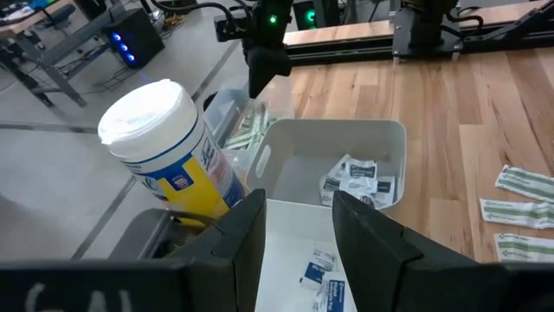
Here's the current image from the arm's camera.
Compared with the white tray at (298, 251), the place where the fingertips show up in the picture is higher.
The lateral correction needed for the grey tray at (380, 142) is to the right.
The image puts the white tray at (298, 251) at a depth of 0.366 m.
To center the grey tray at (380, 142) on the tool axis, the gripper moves 0.133 m to the right and 0.059 m down.
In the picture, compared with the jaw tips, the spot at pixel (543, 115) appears higher.
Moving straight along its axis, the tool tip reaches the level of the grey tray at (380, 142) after 0.287 m.
